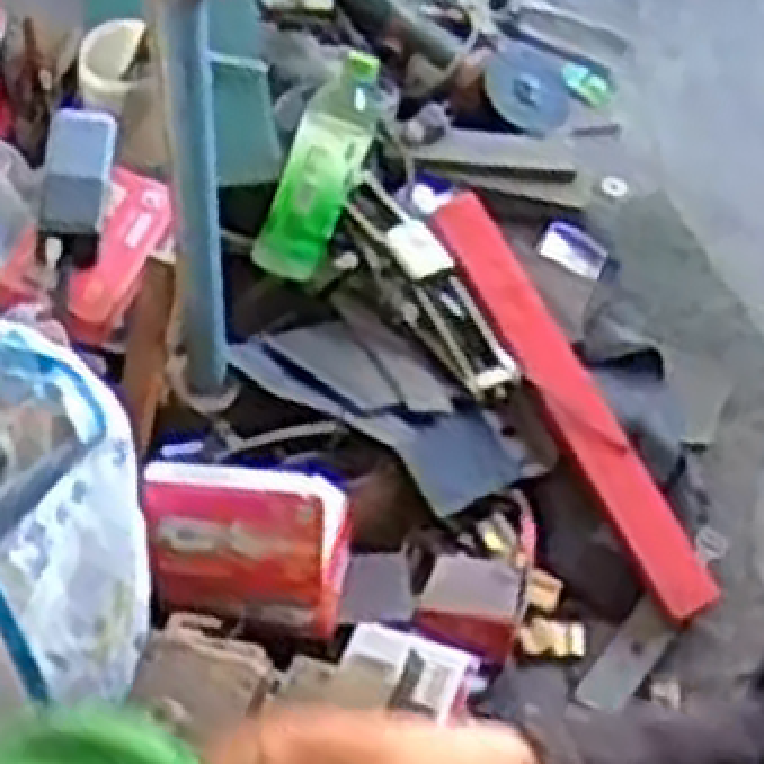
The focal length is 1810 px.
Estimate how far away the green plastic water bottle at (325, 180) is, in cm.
171.6
